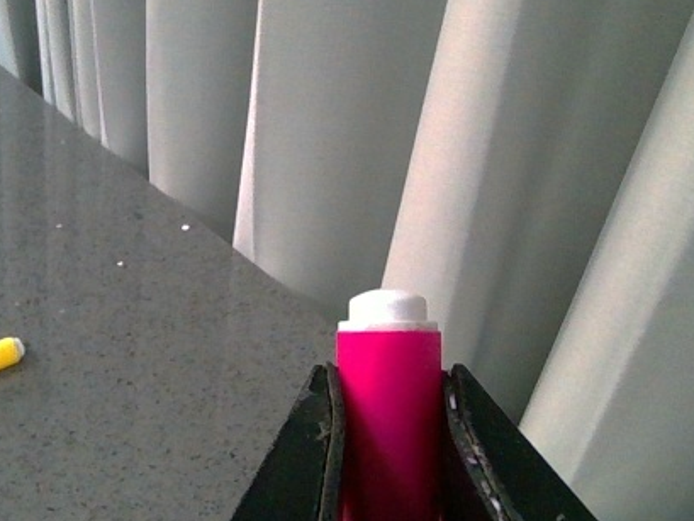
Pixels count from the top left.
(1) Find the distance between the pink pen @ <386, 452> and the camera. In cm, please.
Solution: approx. 8.9 centimetres
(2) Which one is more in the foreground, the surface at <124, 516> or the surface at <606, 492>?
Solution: the surface at <124, 516>
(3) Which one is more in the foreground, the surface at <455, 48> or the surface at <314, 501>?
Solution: the surface at <314, 501>
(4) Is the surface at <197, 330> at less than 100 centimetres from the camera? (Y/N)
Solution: Y
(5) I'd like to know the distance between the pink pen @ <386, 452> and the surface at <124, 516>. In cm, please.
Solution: approx. 27.1 centimetres
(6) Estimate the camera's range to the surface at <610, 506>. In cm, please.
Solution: approx. 37.8 centimetres
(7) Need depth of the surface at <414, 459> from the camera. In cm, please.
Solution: approx. 8.8 centimetres
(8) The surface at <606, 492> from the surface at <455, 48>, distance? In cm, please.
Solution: approx. 24.8 centimetres
